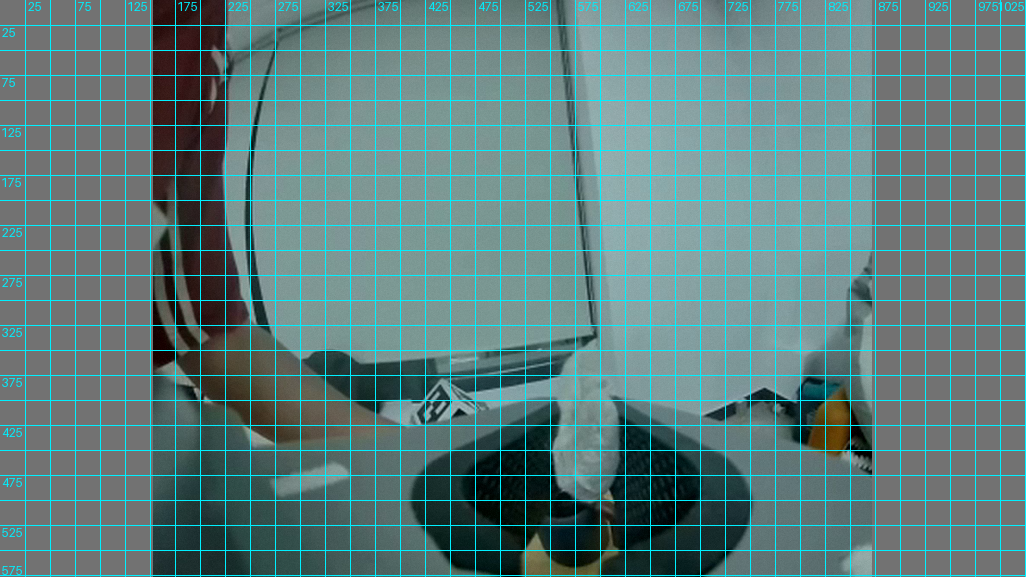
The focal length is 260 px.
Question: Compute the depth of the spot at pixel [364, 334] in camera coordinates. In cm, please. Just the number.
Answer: 118.3

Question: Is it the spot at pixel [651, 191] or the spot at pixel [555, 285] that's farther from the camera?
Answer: spot at pixel [555, 285]

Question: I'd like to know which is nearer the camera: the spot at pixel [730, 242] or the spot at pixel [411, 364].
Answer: spot at pixel [730, 242]

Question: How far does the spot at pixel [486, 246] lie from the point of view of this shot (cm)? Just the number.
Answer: 111.3

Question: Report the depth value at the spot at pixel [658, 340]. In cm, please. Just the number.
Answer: 95.6

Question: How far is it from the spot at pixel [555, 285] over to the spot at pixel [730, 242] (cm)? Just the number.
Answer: 84.3

